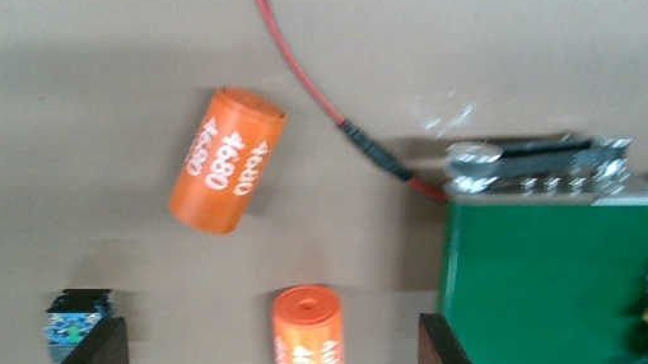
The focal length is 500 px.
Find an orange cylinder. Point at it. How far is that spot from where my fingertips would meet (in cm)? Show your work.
Where the fingertips would meet: at (276, 326), depth: about 16.4 cm
Orange cylinder: at (242, 125), depth: about 27.4 cm
Forward = object depth - fingertip depth = 27.4 - 16.4 = 11.0 cm
Right of the fingertips: about -2.5 cm
Down from the fingertips: about -7.1 cm
Distance = sqrt(forward^2 + right^2 + down^2) = sqrt(11.0^2 + (-2.5)^2 + (-7.1)^2) = 13.3 cm
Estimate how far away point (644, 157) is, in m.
0.346
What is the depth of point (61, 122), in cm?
30.7
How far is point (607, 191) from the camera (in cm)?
28.5
